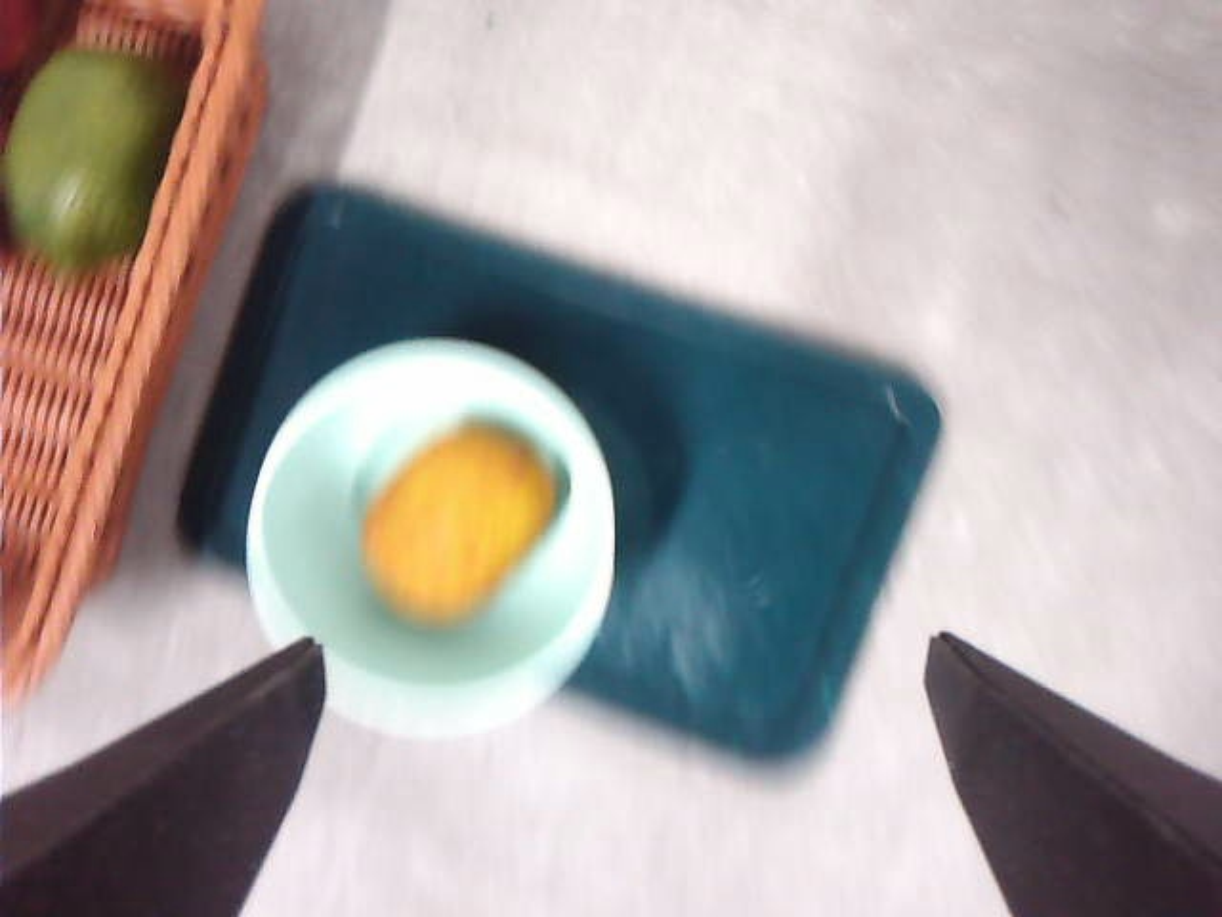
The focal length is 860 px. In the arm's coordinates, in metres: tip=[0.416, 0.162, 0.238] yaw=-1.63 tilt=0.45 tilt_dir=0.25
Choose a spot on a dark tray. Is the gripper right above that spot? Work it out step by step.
Dark tray: pixel (770, 457)
Where the gripper would land: (704, 567)
Gap right in the picture ≈ 0.024 m
Gap up in the picture ≈ 0.041 m
Picture right, in the arm's axes = (cos(yaw), sin(yaw)) = (cos(-1.63), sin(-1.63)) = (-0.059, -0.998)
Picture up, in the arm's axes = (-sin(yaw), cos(yaw)) = (0.998, -0.059)
Move = gap right × picture right + gap up × picture up = 0.024 × (-0.059, -0.998) + 0.041 × (0.998, -0.059) = (0.040, -0.026) m
Target = tip + move = (0.416, 0.162) + (0.040, -0.026) = (0.456, 0.136) m
Distance to move = √(0.040² + (-0.026)²) = 0.048 m
Lined up (within 0.02 m)? 0.048 ≥ 0.02, so no
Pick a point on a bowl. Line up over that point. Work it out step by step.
Bowl: pixel (405, 679)
Where the gripper would land: (704, 567)
Gap right in the picture ≈ -0.097 m
Gap up in the picture ≈ -0.036 m
Picture right, in the arm's axes = (cos(yaw), sin(yaw)) = (cos(-1.63), sin(-1.63)) = (-0.059, -0.998)
Picture up, in the arm's axes = (-sin(yaw), cos(yaw)) = (0.998, -0.059)
Move = gap right × picture right + gap up × picture up = -0.097 × (-0.059, -0.998) + (-0.036) × (0.998, -0.059) = (-0.030, 0.099) m
Target = tip + move = (0.416, 0.162) + (-0.030, 0.099) = (0.386, 0.261) m
Distance to move = √((-0.030)² + 0.099²) = 0.103 m
Lined up before moving (within 0.02 m)? 0.103 ≥ 0.02, so no
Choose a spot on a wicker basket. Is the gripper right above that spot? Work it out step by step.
Wicker basket: pixel (90, 342)
Where the gripper would land: (704, 567)
Gap right in the picture ≈ -0.238 m
Gap up in the picture ≈ 0.084 m
Picture right, in the arm's axes = (cos(yaw), sin(yaw)) = (cos(-1.63), sin(-1.63)) = (-0.059, -0.998)
Picture up, in the arm's axes = (-sin(yaw), cos(yaw)) = (0.998, -0.059)
Move = gap right × picture right + gap up × picture up = -0.238 × (-0.059, -0.998) + 0.084 × (0.998, -0.059) = (0.098, 0.233) m
Target = tip + move = (0.416, 0.162) + (0.098, 0.233) = (0.514, 0.395) m
Distance to move = √(0.098² + 0.233²) = 0.253 m
Lined up (within 0.02 m)? 0.253 ≥ 0.02, so no
